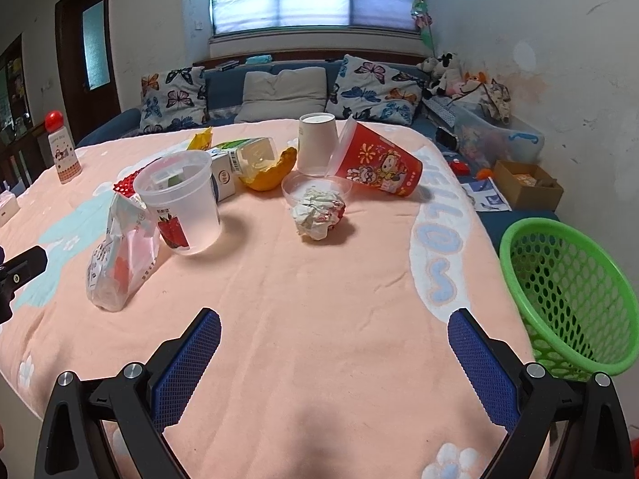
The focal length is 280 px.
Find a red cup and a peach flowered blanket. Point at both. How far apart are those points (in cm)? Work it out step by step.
Red cup: pixel (363, 157), depth ≈ 32.9 cm
Peach flowered blanket: pixel (333, 408), depth ≈ 16.7 cm
Difference across the image ≈ 21.6 cm
Depth difference = 32.9 - 16.7 = 16.2 cm
Total distance = √(difference across the image² + depth difference²) = √(21.6² + 16.2²) = 27.0 cm
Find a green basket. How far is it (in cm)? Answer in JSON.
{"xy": [555, 302], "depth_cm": 38.0}
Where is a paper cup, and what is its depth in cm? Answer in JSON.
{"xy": [318, 130], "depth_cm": 37.7}
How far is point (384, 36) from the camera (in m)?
2.09
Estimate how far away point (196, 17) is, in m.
1.67
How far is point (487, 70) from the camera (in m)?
1.28
